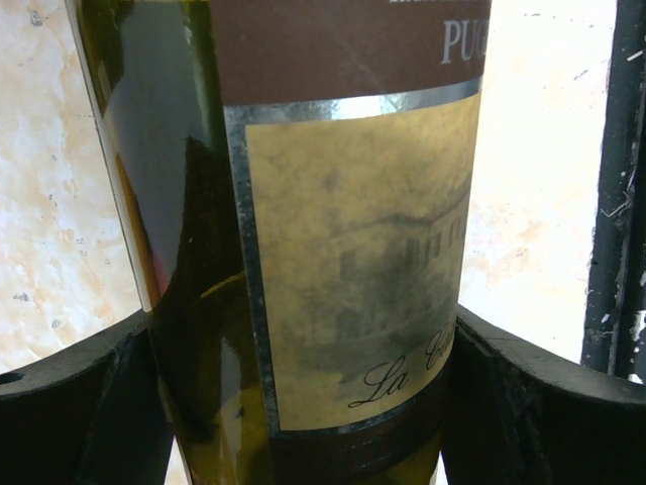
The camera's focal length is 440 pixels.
For this photo, is the point at 608,137 or the point at 366,449 closer to the camera?
Answer:
The point at 366,449
The point at 553,215 is how far from the camera? Give it in cm. A rough figure will do. Spell it out.
Answer:
Twenty-one centimetres
The point at 236,374 closer than 10 centimetres to the lens? Answer yes or no.
Answer:
Yes
depth from camera for the point at 251,437
Give it in cm. A rough figure will do. Spell it out.
Answer:
Eight centimetres
From this vantage point, how far off is the point at 6,98? Give it in cm. A rough figure will do. Spell it out.
Answer:
Twenty-two centimetres
